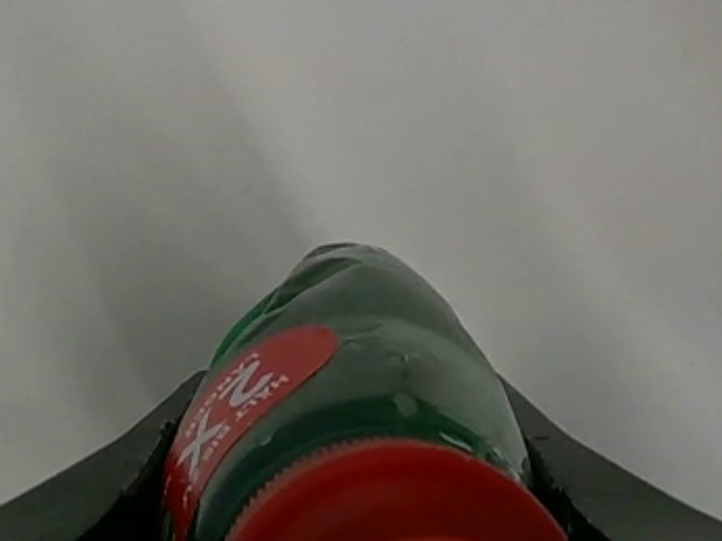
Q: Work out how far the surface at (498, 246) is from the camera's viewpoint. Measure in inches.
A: 11.2 in
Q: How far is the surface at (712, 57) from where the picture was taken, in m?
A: 0.309 m
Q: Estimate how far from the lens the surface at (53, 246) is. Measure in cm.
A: 26.0 cm
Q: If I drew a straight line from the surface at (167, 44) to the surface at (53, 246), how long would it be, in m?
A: 0.078 m
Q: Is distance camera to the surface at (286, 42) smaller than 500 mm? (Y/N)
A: Y
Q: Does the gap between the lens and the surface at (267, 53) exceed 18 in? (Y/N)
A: N
